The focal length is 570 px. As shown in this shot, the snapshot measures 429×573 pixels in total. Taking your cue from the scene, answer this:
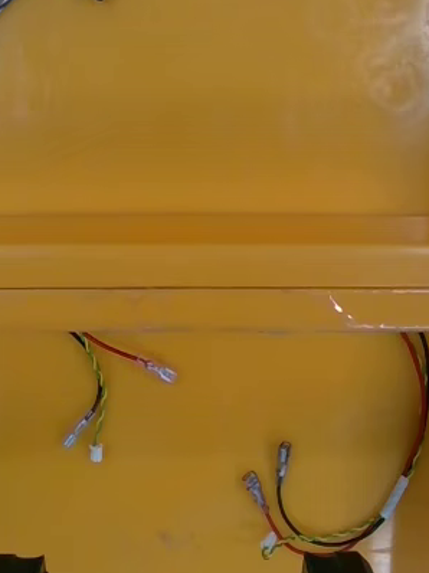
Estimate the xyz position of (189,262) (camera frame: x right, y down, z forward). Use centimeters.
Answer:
(-0.9, -0.8, 19.6)

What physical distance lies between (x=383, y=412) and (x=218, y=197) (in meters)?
0.133

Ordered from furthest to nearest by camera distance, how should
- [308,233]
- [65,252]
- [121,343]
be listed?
[121,343] > [308,233] > [65,252]

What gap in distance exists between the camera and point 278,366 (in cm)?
27.4

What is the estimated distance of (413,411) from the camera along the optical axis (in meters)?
0.286

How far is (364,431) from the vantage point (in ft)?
0.937

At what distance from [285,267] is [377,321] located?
39mm

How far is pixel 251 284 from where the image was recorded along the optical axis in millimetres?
200

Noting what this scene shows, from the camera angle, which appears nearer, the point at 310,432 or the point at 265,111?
the point at 265,111

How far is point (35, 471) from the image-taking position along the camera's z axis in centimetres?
27.6

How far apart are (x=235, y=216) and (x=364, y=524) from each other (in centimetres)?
17.4

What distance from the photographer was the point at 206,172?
9.95 inches

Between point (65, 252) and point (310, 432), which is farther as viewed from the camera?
point (310, 432)

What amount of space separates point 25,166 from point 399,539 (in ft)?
0.868

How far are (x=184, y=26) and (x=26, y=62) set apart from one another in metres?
0.068

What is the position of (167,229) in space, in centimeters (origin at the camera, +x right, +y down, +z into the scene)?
(-1.9, -2.2, 22.3)

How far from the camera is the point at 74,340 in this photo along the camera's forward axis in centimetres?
26.4

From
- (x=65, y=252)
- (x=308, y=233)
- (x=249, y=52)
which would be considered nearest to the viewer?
(x=65, y=252)

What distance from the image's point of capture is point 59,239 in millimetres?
201

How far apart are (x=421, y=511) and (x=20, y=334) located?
222 millimetres

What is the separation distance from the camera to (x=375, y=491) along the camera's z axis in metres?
0.293

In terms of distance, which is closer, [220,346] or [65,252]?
[65,252]

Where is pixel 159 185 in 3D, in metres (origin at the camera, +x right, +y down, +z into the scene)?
(-0.025, -0.045, 0.252)
